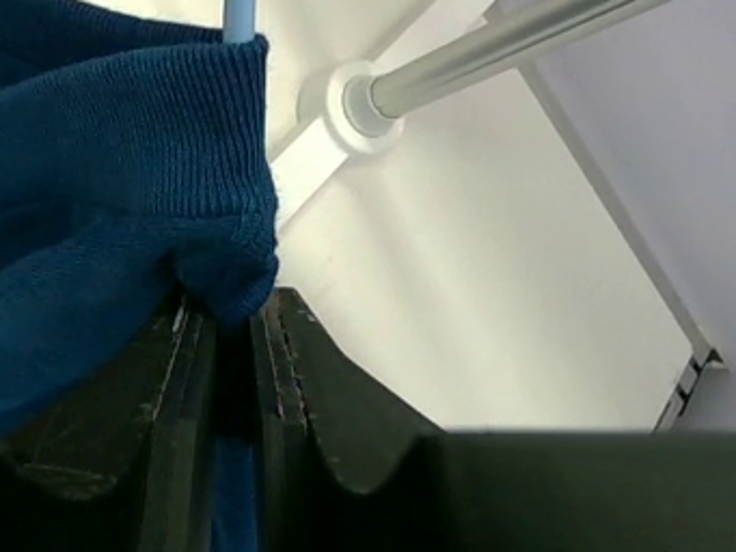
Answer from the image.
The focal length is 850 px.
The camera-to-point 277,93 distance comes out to eighteen inches.
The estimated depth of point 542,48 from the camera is fifteen inches.
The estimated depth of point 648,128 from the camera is twenty-four inches.
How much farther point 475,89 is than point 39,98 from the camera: eighteen inches.
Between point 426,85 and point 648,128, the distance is ten inches.
